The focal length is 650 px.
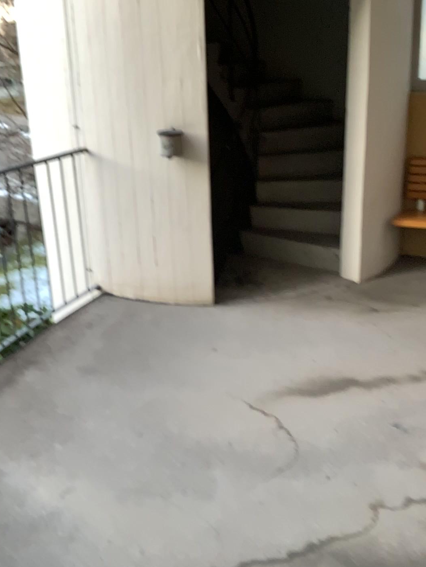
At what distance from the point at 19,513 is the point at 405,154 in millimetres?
3721

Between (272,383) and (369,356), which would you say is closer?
(272,383)

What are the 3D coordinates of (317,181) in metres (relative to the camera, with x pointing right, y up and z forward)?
(0.76, 0.74, 4.70)

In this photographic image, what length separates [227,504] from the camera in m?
2.40

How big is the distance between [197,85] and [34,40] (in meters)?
1.28

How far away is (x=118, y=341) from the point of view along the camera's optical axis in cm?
375

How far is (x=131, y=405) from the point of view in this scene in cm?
307

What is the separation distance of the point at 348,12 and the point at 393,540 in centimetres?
317

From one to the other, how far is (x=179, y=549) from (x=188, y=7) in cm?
288

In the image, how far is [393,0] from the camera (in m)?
4.30

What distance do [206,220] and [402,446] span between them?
6.26ft

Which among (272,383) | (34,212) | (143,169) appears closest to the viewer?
(272,383)

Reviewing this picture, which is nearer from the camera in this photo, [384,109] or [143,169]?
[143,169]

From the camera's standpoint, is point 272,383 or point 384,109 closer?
point 272,383

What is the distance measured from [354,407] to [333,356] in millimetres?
536

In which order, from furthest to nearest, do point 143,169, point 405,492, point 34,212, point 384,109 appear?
1. point 384,109
2. point 143,169
3. point 34,212
4. point 405,492

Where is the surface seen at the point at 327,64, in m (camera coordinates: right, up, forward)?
(0.78, 1.49, 4.36)

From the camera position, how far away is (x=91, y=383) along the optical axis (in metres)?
3.27

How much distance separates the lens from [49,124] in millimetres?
4302

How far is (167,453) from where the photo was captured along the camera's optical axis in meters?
2.71

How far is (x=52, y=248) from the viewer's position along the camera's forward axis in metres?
4.27

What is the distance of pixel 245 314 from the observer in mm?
4122

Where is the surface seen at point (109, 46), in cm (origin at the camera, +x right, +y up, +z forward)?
(-63, 144, 384)
